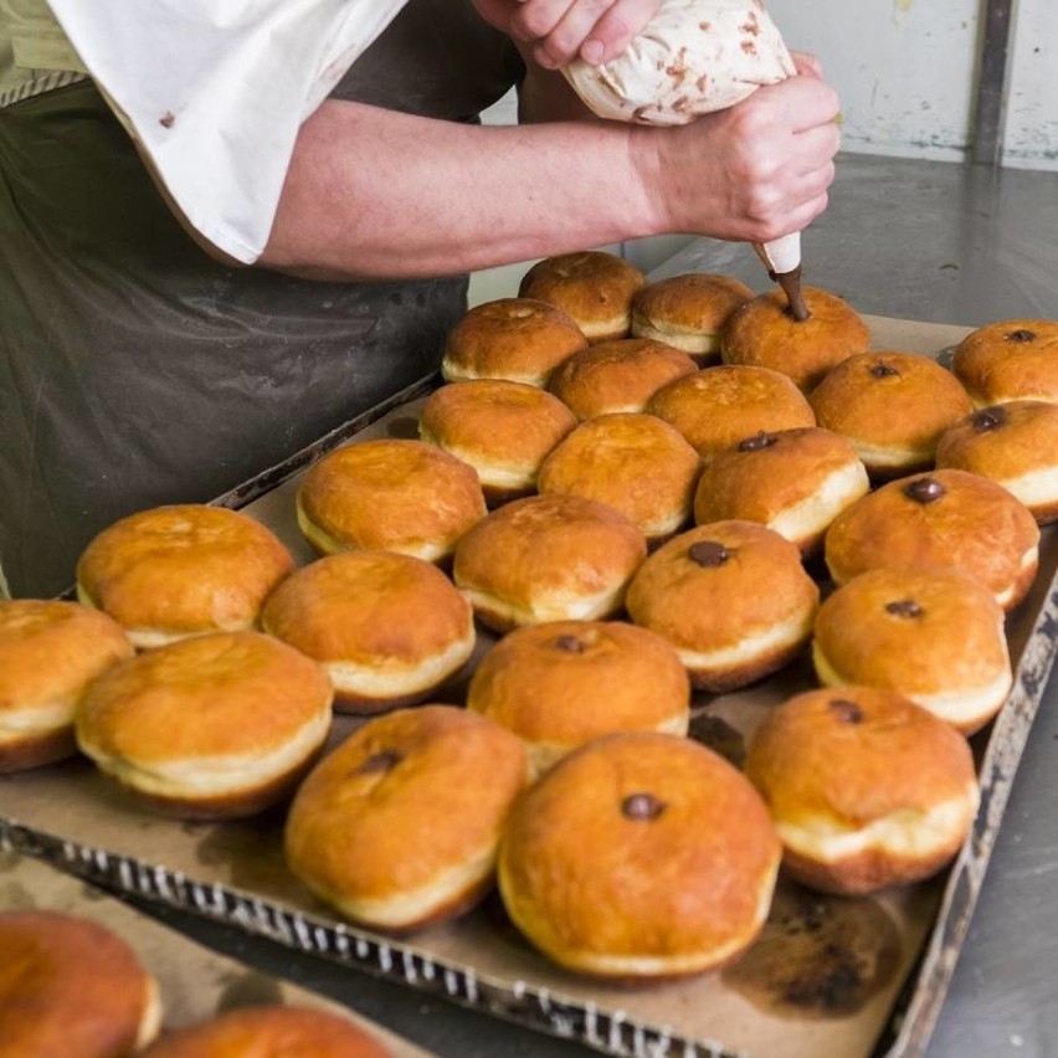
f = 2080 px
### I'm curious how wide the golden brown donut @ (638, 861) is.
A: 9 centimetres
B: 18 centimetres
A: 9 centimetres

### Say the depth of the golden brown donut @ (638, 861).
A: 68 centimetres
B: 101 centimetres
A: 68 centimetres

